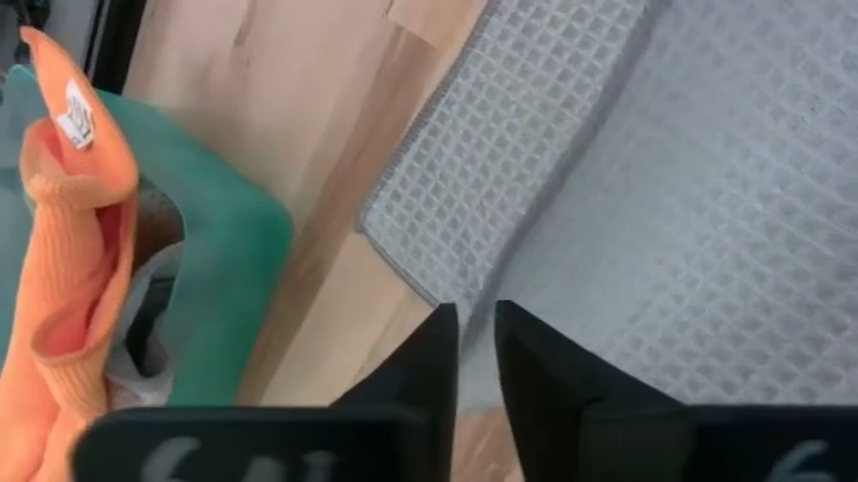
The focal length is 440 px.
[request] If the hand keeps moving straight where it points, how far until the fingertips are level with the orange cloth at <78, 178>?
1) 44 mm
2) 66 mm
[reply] 2
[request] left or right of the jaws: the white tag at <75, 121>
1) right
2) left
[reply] 2
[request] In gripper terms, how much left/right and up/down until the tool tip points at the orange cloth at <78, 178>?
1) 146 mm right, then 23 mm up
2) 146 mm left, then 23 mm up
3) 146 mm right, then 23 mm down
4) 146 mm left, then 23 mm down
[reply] 2
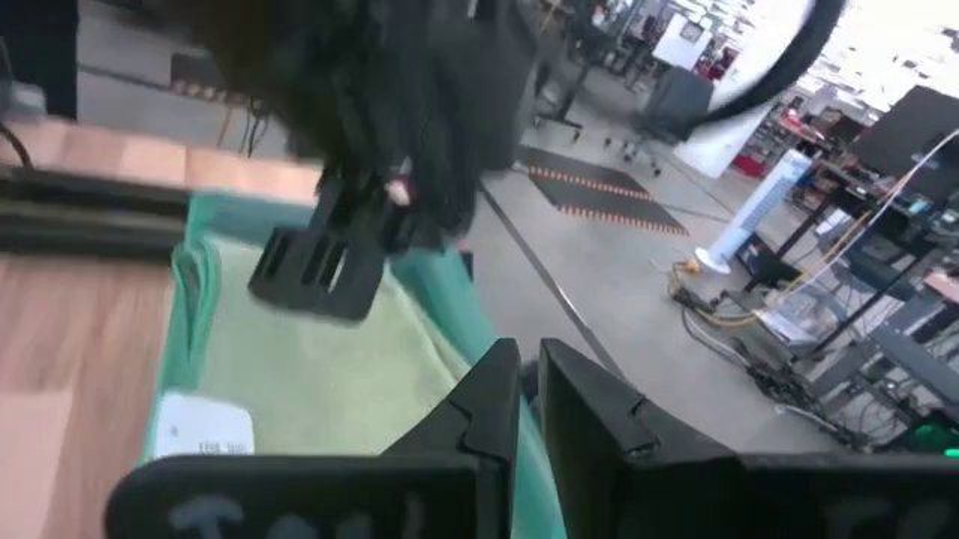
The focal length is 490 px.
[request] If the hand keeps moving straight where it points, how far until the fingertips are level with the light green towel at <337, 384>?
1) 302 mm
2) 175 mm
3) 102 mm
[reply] 2
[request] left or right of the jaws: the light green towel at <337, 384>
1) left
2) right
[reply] 1
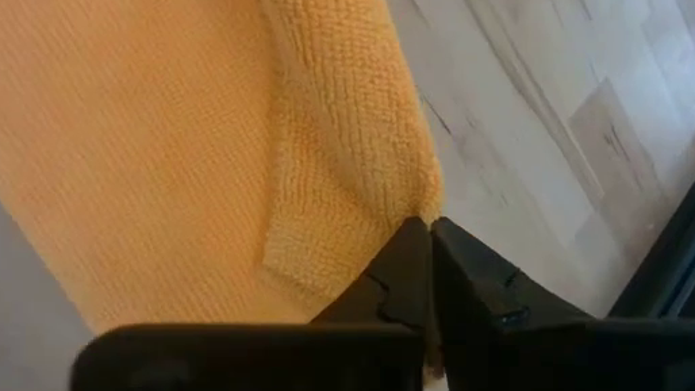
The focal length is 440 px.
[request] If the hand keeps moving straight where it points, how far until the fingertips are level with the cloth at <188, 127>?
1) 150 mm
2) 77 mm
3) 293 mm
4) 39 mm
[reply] 4
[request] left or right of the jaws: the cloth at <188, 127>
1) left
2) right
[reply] 1
